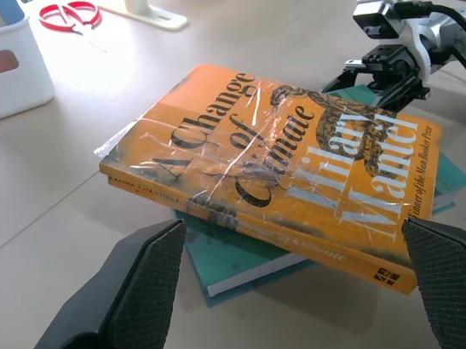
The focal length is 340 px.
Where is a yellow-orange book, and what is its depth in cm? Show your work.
Position in the image: (313, 174)
Endpoints: (149, 110), (431, 212)
Size in the image = sqrt((431 - 149)^2 + (212 - 110)^2) = 300 px
Physical size: about 22.6 cm
Depth = focal length * physical size / size in the image = 340 * 22.6 / 300 = 25.6 cm
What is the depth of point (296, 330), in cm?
22.0
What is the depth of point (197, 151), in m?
0.25
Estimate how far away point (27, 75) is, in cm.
36.1
